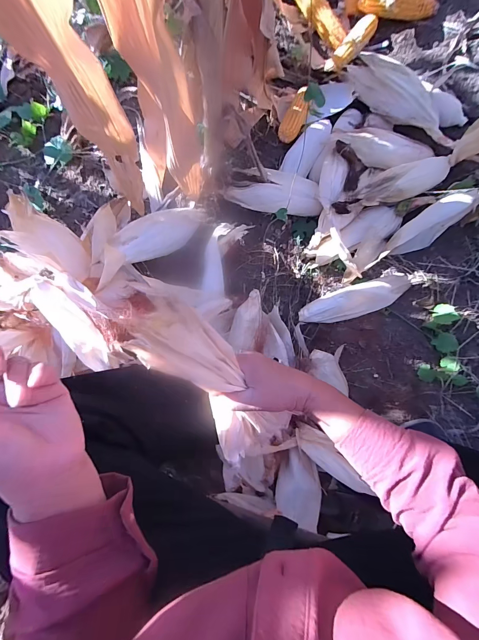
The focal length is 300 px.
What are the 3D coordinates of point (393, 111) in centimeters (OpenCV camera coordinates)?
(34.4, -46.5, 67.0)

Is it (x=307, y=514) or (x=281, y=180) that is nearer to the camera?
(x=307, y=514)

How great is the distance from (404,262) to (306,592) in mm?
648

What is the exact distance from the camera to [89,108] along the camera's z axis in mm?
376

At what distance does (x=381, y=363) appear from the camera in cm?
66.5

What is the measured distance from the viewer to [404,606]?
8.62 inches

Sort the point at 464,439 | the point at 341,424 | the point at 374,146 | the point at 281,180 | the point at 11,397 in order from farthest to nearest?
the point at 281,180 → the point at 374,146 → the point at 464,439 → the point at 341,424 → the point at 11,397

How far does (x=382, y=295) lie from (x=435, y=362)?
7.18 inches

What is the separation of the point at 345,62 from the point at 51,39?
28.26 inches

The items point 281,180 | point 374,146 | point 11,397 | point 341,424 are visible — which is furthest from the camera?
point 281,180

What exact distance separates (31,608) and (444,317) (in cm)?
72.9

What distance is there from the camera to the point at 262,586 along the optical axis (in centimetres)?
22.6

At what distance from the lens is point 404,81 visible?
24.91 inches

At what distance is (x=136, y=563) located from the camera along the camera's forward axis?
263 mm

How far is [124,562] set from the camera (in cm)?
25.8

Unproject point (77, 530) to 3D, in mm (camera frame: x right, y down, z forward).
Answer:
(-129, 168, 240)

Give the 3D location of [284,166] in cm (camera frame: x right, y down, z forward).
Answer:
(10.7, -37.0, 72.4)

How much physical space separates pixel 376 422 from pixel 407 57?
35.57 inches

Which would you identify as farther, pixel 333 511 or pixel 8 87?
pixel 8 87

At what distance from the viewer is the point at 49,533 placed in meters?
0.230

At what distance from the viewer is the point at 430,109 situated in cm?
63.8

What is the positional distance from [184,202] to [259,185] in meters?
0.171

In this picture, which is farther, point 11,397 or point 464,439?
point 464,439
